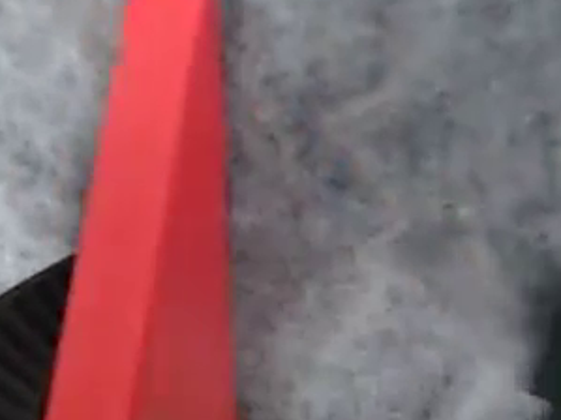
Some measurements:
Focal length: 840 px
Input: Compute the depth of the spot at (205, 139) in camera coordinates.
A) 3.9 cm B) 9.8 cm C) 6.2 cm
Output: B
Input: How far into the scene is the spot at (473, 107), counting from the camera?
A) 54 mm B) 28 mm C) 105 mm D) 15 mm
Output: C
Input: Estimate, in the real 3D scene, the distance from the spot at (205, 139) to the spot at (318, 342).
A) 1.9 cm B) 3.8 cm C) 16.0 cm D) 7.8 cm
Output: B
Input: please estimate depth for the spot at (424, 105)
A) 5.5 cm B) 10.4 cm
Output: B
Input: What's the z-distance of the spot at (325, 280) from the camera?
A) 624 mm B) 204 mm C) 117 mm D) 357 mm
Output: C
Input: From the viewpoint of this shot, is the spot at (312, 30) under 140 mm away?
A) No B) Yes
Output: B
